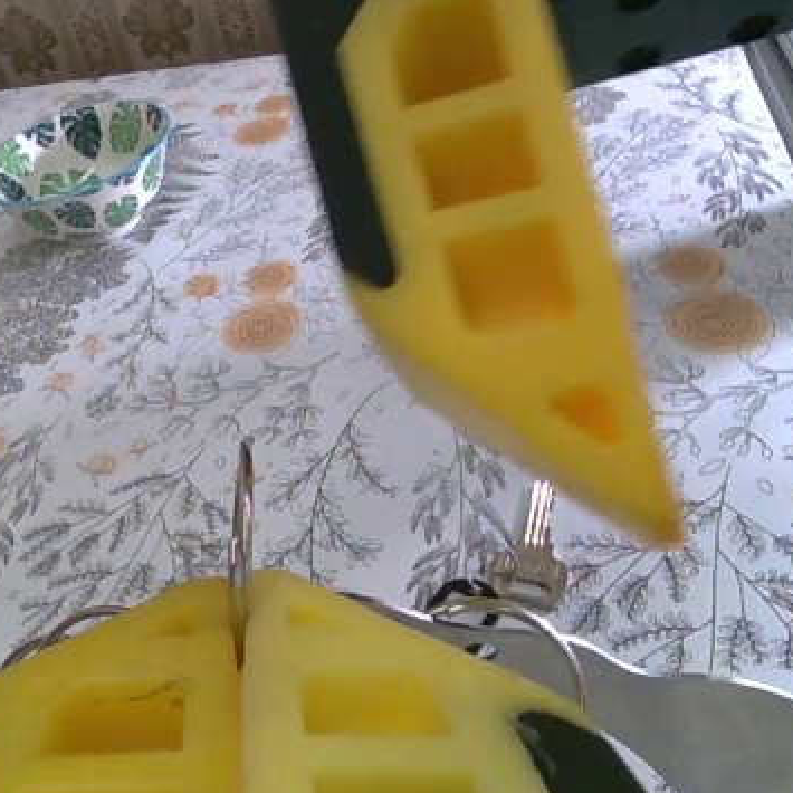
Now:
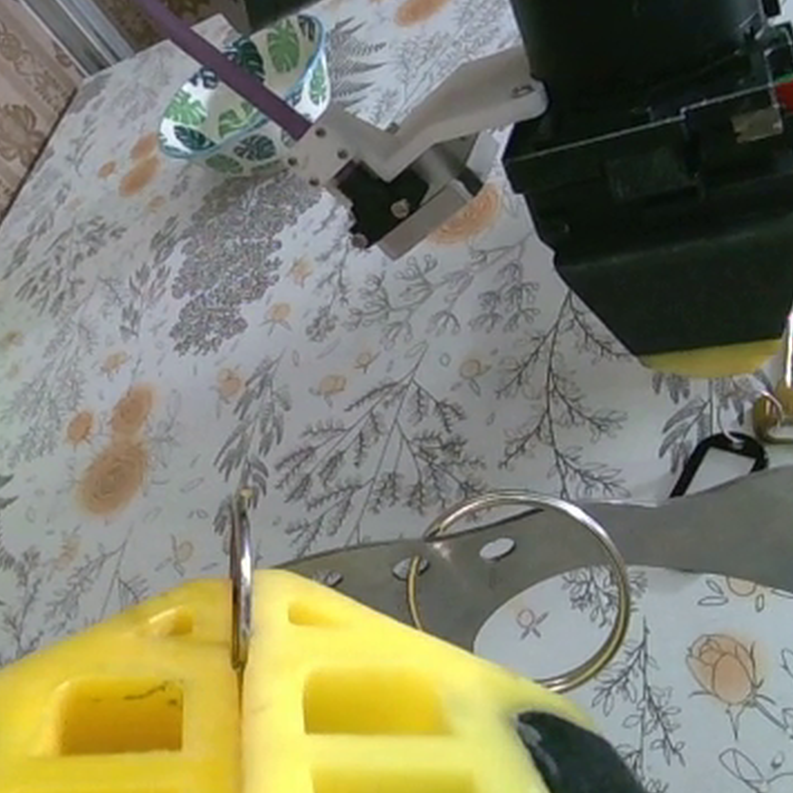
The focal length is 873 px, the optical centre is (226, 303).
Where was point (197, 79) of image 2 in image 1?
[32, 133]
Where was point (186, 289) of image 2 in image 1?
out of view
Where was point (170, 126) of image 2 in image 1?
out of view
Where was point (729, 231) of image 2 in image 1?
hidden
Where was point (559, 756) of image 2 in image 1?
on the gripper
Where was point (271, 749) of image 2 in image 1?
on the gripper
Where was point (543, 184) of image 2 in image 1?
moved
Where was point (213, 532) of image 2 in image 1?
out of view
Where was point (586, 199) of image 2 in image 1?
hidden
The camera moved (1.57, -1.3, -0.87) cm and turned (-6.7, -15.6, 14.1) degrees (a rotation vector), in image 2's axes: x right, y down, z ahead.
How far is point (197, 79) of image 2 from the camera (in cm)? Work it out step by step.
Same point in image 1: (32, 133)
Lens distortion: small
With the camera's turn undone = (32, 133) rotated by (6.7, 15.6, -14.1) degrees = (221, 55)
Parallax in x = 221 - 197 = 24 px
Pixels from centre = 221 - 226 = -5 px
Depth = (focal length * move right - pixels from centre * move ahead) / parallax = (873 * 1.57 - (-5) * (-0.87)) / 24 = (1370.61 - 4.35) / 24 = 1366.26 / 24 = 56.9 cm
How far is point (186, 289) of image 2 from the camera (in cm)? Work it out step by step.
Same point in image 1: out of view, so can't triangulate
Depth ~ 52.5 cm
